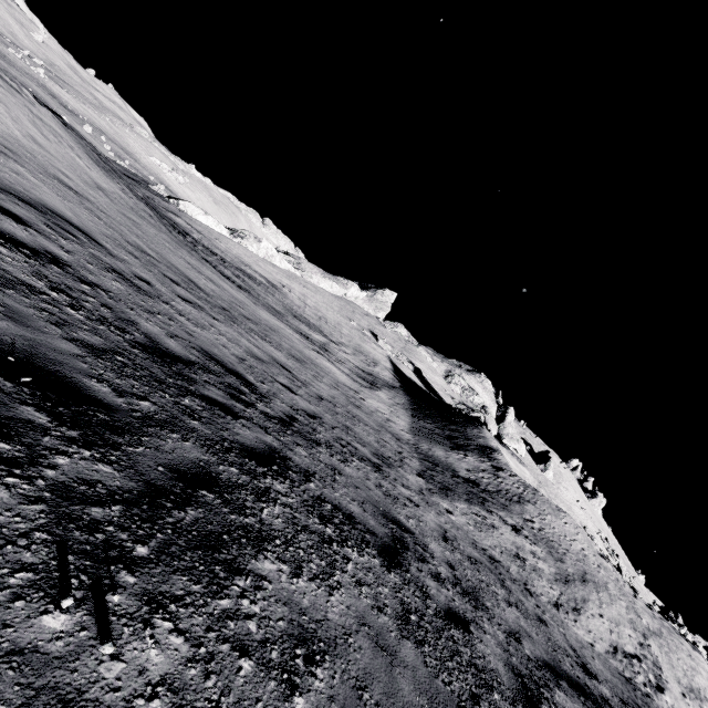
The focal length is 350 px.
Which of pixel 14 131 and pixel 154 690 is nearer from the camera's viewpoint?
pixel 154 690

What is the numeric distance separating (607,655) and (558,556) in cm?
411

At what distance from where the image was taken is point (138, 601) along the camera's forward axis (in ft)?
5.33

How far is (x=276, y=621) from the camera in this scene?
2158mm

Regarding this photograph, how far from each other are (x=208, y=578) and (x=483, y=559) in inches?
369

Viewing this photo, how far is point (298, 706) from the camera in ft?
5.85

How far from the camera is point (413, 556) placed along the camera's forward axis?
17.7ft

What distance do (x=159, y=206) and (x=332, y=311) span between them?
698 inches

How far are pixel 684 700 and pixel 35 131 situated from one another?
1046 inches

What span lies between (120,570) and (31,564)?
36 centimetres

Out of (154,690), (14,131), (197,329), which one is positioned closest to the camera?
(154,690)

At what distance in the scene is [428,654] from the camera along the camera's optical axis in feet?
10.6

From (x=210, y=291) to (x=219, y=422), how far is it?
343 inches

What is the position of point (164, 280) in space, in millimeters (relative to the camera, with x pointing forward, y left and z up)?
(8500, 4555, 1766)

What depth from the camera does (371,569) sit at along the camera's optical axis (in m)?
3.86

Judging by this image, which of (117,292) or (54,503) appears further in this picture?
(117,292)

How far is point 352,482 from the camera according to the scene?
638cm

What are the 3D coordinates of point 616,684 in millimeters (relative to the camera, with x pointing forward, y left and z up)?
(8688, -6448, -8104)

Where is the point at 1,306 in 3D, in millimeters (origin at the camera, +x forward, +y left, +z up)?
(2934, 2920, 390)

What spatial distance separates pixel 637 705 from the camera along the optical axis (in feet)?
27.7

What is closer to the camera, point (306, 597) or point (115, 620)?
point (115, 620)

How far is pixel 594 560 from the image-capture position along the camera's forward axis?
54.7 feet

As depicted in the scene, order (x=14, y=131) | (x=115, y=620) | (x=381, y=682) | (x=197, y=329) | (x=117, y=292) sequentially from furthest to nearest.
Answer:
(x=14, y=131) > (x=197, y=329) > (x=117, y=292) > (x=381, y=682) > (x=115, y=620)
